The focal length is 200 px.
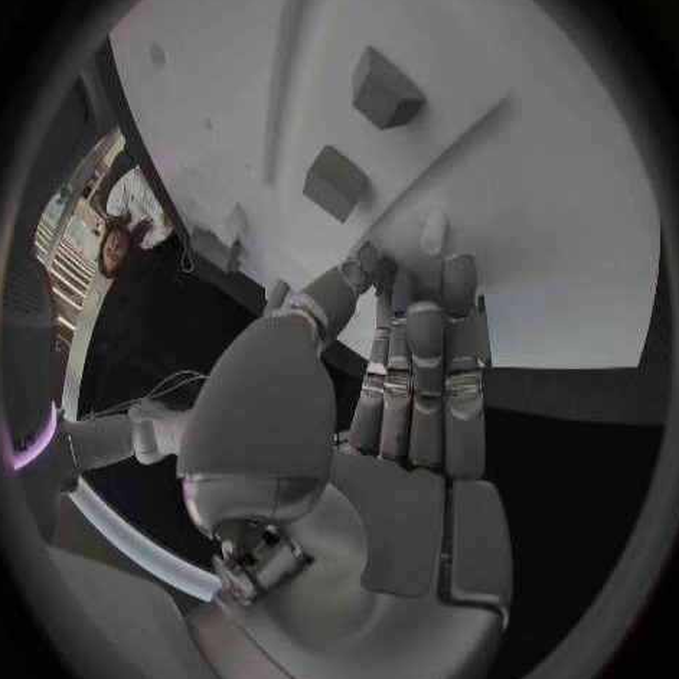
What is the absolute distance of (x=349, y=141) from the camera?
62mm

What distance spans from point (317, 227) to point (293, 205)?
20mm

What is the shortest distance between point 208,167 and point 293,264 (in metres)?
0.099

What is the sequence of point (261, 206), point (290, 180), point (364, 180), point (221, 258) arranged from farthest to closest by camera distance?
1. point (221, 258)
2. point (261, 206)
3. point (290, 180)
4. point (364, 180)

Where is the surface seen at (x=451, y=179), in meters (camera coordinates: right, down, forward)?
(0.044, -0.051, 0.060)

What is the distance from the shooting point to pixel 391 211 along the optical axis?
86 mm

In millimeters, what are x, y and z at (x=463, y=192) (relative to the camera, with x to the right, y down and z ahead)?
(50, -48, 61)

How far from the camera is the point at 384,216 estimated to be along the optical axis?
92 millimetres

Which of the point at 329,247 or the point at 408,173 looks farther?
the point at 329,247

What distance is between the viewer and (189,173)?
0.359 ft

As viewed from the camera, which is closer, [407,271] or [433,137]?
[433,137]

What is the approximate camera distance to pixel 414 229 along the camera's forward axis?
0.090 metres

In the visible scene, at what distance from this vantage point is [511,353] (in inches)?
5.10

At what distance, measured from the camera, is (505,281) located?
3.24 inches

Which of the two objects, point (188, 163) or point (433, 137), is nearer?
point (433, 137)

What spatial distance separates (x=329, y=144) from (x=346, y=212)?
2.8cm

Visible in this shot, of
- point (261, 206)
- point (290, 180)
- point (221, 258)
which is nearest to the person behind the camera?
point (290, 180)

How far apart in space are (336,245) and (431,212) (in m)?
0.065

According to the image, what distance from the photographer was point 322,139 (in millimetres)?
66

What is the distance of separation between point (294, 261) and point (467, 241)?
13.9 cm

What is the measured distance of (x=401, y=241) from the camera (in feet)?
0.328

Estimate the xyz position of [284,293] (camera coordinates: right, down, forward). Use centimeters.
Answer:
(-5.7, -3.9, 19.7)

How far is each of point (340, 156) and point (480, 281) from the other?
0.091 metres
